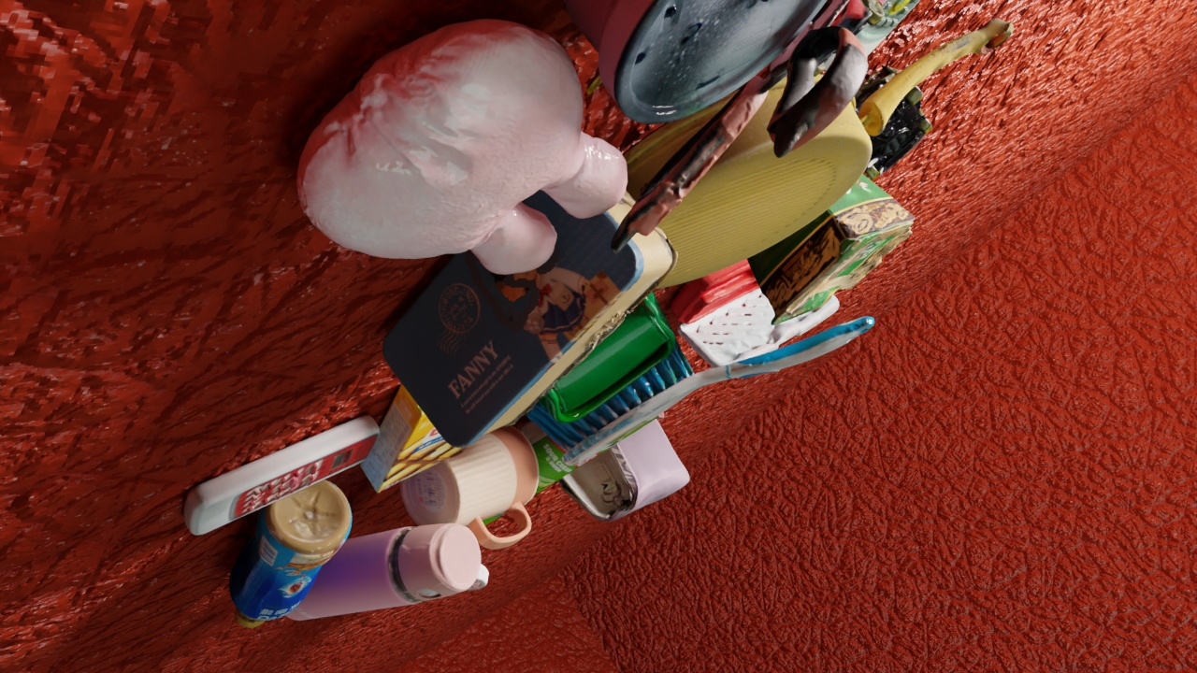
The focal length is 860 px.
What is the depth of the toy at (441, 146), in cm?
36.7
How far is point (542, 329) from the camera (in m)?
0.466
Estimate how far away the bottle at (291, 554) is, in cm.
69.5
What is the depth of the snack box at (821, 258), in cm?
72.8
